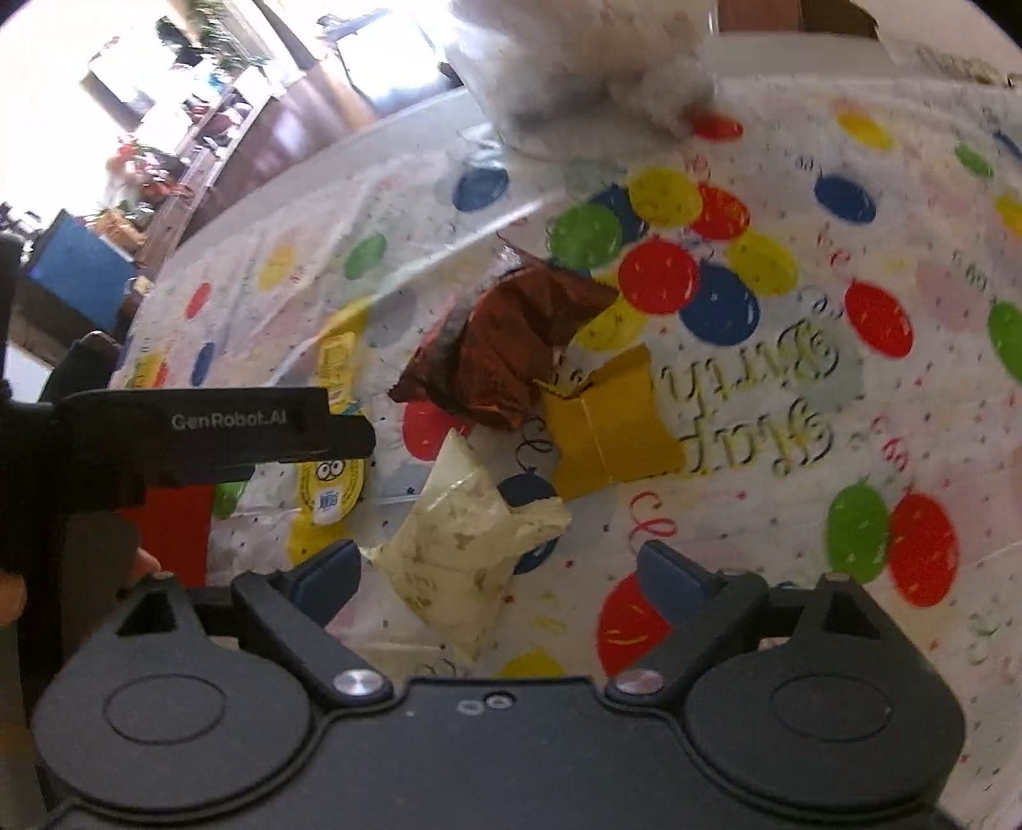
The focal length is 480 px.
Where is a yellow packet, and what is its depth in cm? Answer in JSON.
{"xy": [607, 422], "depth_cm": 18.6}
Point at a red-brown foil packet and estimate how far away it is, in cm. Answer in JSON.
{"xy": [505, 339], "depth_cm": 19.6}
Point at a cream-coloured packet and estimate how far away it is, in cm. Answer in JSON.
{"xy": [467, 543], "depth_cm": 16.4}
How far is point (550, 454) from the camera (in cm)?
21.4
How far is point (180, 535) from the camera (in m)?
0.250
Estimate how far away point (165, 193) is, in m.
2.008
